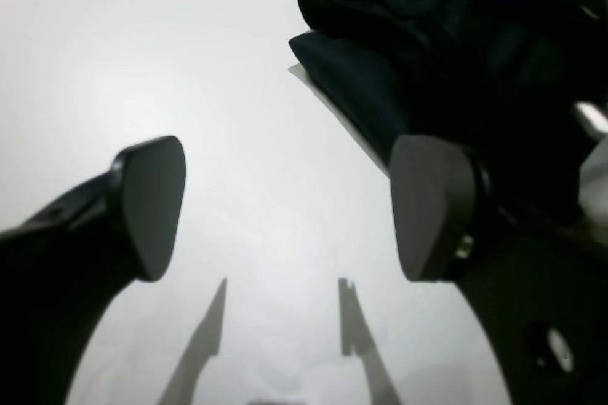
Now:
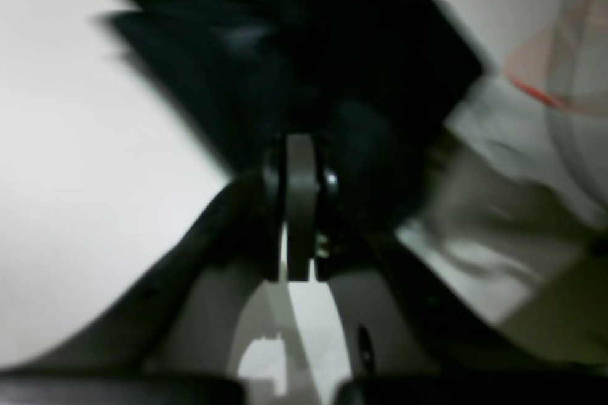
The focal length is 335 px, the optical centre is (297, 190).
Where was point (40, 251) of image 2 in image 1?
[260, 208]
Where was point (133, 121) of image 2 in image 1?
[326, 119]
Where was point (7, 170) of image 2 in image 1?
[240, 147]
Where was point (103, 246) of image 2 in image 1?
[302, 211]
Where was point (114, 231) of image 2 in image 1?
[310, 201]
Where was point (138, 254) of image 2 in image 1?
[326, 221]
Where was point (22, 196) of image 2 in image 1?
[249, 167]
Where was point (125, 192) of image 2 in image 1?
[318, 173]
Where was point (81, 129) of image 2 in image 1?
[289, 122]
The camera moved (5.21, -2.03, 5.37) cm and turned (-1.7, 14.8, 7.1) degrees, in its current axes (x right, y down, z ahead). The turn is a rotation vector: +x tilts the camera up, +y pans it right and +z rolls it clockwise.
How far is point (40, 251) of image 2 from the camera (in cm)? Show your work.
Same point in image 1: (260, 208)
Lens distortion: small
With the camera's turn undone = (260, 208) rotated by (1.7, -14.8, -7.1) degrees = (170, 209)
Disparity in x = 170 - 40 = 130 px
Pixels from centre = 170 - 297 = -127 px
Depth = (focal length * move right - pixels from centre * move ahead) / disparity = (335 * 5.21 - (-127) * 5.37) / 130 = (1745.35 - (-681.99)) / 130 = 2427.34 / 130 = 18.7 cm
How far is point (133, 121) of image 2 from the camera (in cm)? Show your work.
Same point in image 1: (326, 119)
Lens distortion: small
With the camera's turn undone = (326, 119) rotated by (1.7, -14.8, -7.1) degrees = (229, 110)
Disparity in x = 229 - 133 = 96 px
Pixels from centre = 229 - 297 = -68 px
Depth = (focal length * move right - pixels from centre * move ahead) / disparity = (335 * 5.21 - (-68) * 5.37) / 96 = (1745.35 - (-365.16)) / 96 = 2110.51 / 96 = 22.0 cm
